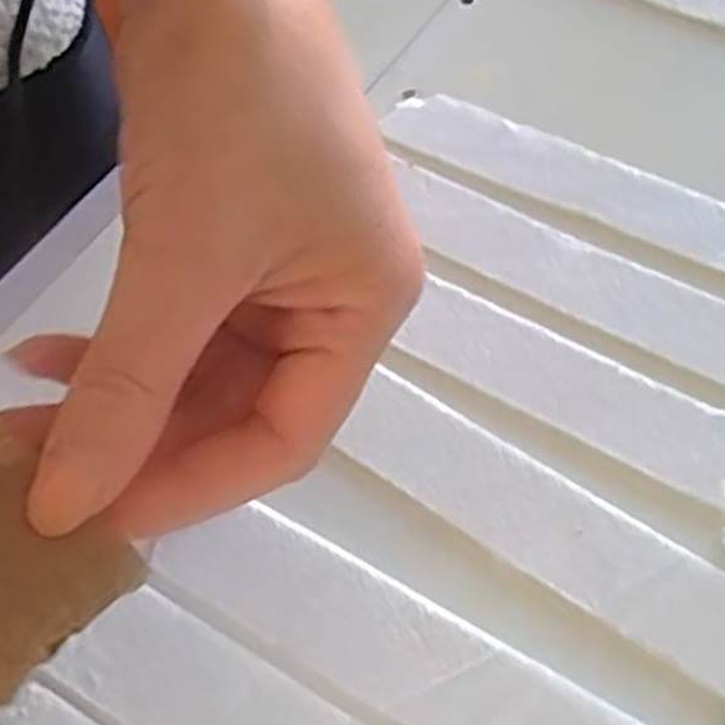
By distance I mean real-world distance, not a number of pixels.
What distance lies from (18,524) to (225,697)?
0.279 ft

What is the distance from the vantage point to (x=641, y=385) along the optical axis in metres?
0.297

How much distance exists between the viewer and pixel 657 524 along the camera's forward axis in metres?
0.275

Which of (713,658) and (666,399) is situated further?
(666,399)

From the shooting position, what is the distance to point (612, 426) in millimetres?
291

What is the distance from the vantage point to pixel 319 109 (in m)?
0.196

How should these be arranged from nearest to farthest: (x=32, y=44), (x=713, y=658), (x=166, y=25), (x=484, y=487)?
(x=166, y=25) < (x=713, y=658) < (x=484, y=487) < (x=32, y=44)

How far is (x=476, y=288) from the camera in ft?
1.040

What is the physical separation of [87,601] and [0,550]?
0.064 feet

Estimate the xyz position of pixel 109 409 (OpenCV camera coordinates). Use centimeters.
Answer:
(-4.7, 0.8, 19.9)

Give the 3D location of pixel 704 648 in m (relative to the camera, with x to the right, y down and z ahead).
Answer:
(0.089, 0.073, 0.258)

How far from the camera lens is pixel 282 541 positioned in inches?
11.19

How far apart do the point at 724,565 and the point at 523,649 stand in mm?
59

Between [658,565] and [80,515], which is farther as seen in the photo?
[658,565]

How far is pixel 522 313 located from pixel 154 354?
0.479 feet

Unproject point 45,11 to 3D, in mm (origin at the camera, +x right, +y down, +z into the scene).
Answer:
(-136, -153, 429)

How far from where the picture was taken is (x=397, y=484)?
28.9 cm

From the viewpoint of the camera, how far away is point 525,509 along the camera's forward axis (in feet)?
0.925

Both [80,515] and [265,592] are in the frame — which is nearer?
[80,515]

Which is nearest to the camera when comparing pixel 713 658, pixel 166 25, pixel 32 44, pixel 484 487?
pixel 166 25

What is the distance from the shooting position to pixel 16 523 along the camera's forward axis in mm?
206

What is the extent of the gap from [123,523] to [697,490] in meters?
0.157

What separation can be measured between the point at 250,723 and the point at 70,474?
0.302 feet
